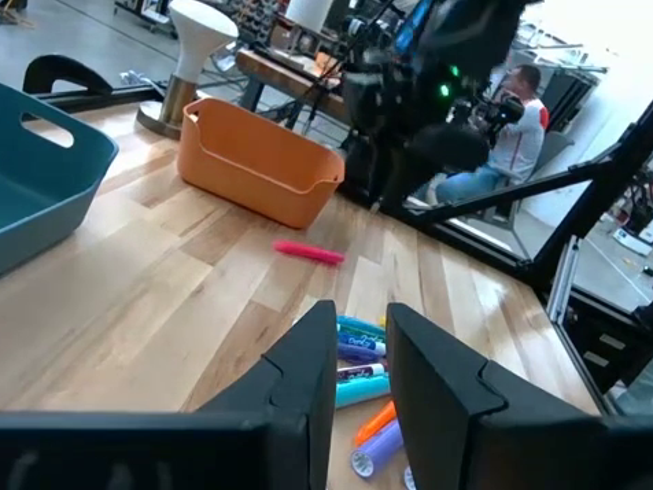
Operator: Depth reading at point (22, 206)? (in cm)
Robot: 36.5 cm
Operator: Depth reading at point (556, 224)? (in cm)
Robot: 78.9 cm
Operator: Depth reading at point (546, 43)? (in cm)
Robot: 380.4 cm
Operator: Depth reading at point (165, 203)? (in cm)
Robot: 47.7 cm
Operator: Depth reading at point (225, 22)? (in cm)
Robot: 61.4 cm
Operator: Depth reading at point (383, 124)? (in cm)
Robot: 46.5 cm
